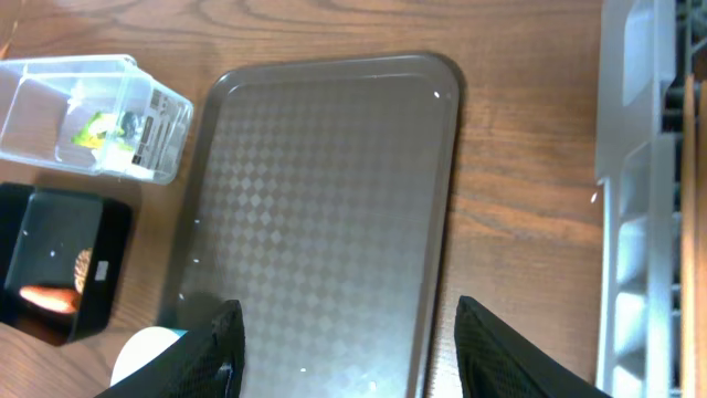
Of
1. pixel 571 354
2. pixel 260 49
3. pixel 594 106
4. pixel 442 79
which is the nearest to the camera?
pixel 571 354

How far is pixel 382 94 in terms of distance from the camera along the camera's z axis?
352 millimetres

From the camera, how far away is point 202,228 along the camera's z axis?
412 mm

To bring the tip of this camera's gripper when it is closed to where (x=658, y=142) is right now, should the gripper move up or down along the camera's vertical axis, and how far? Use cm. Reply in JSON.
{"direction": "up", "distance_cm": 6.2}

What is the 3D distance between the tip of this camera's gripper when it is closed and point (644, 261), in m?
0.18

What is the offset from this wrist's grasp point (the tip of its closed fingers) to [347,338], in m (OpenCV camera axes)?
(-0.002, 0.091, 0.224)

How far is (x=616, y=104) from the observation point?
0.760 feet

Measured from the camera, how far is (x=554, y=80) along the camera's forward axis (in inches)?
11.56

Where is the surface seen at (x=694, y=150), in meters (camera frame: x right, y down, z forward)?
(0.223, -0.030, 0.231)

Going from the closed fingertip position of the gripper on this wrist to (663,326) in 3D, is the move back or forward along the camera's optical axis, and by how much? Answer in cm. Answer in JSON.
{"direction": "forward", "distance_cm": 6.5}

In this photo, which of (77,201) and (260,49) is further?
(77,201)

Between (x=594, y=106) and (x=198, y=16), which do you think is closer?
(x=594, y=106)

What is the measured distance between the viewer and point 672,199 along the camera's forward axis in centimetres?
16.9

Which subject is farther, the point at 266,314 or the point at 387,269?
the point at 266,314

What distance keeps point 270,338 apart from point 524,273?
238 mm

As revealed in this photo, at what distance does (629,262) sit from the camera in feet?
0.66

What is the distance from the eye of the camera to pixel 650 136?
7.03 inches

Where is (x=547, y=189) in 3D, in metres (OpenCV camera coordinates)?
(0.155, -0.006, 0.281)

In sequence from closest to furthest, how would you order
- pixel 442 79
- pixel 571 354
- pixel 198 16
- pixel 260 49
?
1. pixel 571 354
2. pixel 442 79
3. pixel 260 49
4. pixel 198 16

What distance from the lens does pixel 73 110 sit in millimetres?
571

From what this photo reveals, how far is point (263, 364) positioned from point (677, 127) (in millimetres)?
386

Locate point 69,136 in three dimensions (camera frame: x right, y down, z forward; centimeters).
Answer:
(-44.3, -9.6, 55.9)

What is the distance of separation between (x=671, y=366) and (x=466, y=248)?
0.491ft

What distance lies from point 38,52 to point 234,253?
0.62 m

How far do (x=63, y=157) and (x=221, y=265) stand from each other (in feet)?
1.19

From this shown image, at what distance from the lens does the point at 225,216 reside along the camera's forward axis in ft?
1.32

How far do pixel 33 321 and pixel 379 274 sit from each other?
49.6cm
